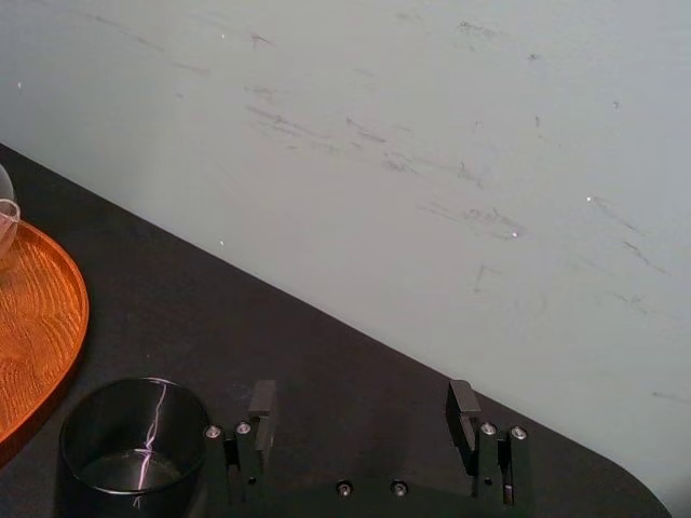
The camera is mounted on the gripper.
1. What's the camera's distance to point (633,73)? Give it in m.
0.314 m
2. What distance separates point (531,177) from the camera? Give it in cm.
35.7 cm
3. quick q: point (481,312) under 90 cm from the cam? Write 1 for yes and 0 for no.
1
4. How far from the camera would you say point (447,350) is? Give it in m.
0.430 m
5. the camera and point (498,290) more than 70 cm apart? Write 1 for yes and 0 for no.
0
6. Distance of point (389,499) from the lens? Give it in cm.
12.1 cm
